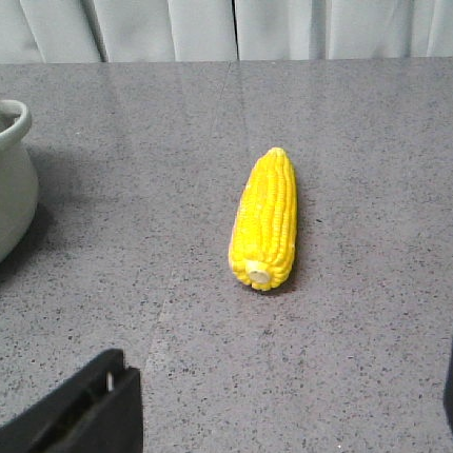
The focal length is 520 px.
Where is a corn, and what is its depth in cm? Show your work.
Location: (266, 221)
Edges: (236, 216), (296, 220)
Span in pixels = √((296 − 236)² + (220 − 216)²) = 60 px
Physical span ≈ 5.0 cm
Depth = focal length × physical span / span in pixels = 520 × 5.0 / 60 = 43.3 cm
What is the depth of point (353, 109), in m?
0.635
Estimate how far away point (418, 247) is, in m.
0.447
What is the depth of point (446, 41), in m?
0.723
